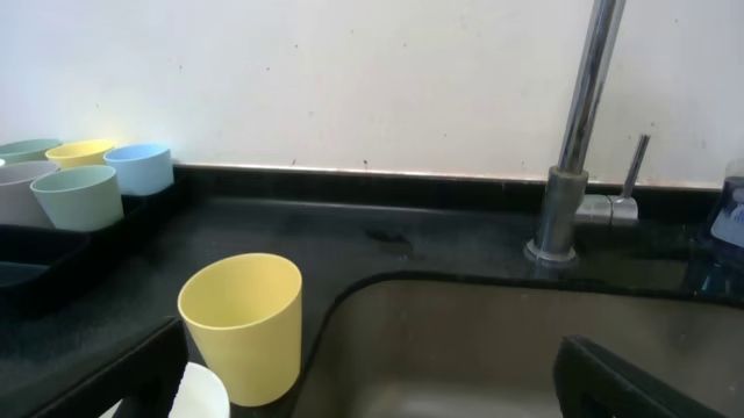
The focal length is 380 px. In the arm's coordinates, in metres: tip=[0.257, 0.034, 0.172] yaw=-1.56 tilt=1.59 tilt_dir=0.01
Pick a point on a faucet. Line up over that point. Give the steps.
Faucet: pixel (580, 127)
Where the gripper would land: below the picture
Error right in the picture ≈ 0.195 m
Error up in the picture ≈ 0.293 m
Picture right, in the arm's axes = (cos(yaw), sin(yaw)) = (cos(-1.56), sin(-1.56)) = (0.011, -1.000)
Picture up, in the arm's axes = (-sin(yaw), cos(yaw)) = (1.000, 0.011)
Move = error right × picture right + error up × picture up = 0.195 × (0.011, -1.000) + 0.293 × (1.000, 0.011) = (0.295, -0.192) m
Goal = tip + move = (0.257, 0.034) + (0.295, -0.192) = (0.552, -0.158) m
Length of the move = √(0.295² + (-0.192)²) = 0.352 m
Lined up before moving (within 0.02 m)? 0.352 ≥ 0.02, so no
